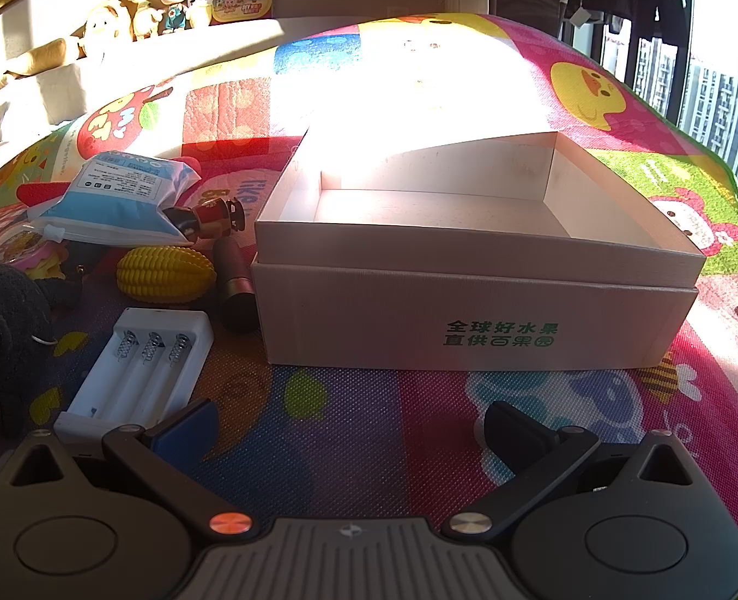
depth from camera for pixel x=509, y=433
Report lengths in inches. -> roughly 4.3 inches
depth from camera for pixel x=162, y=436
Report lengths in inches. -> roughly 3.5 inches
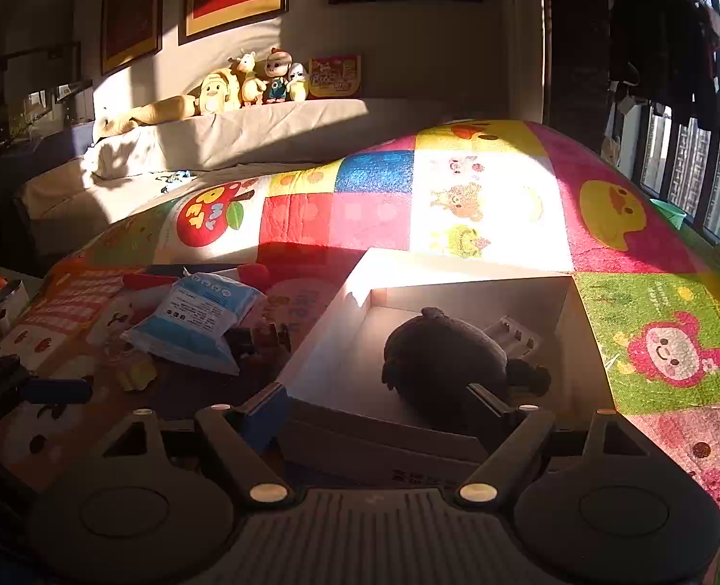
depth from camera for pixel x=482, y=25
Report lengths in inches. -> roughly 44.4 inches
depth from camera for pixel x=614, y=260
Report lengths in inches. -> roughly 14.0 inches
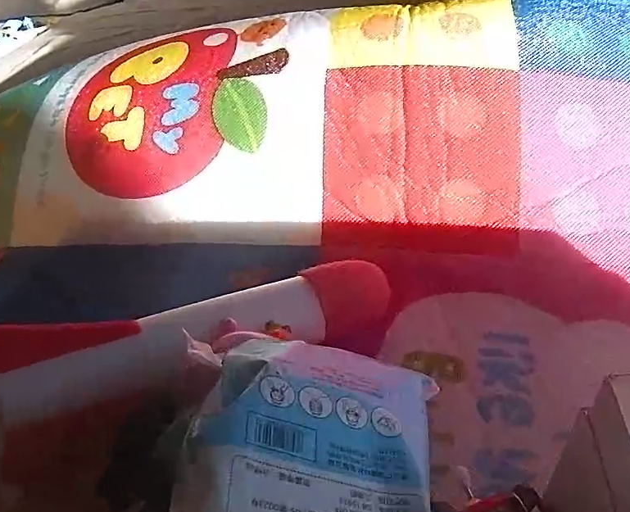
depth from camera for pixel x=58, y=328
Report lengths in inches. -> roughly 8.2 inches
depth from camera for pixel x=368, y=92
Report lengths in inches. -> roughly 11.9 inches
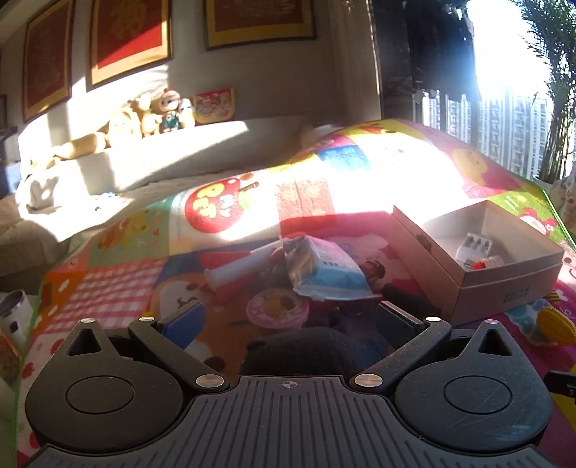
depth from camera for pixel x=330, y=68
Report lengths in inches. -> roughly 54.6 inches
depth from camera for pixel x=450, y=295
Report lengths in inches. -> roughly 8.9 inches
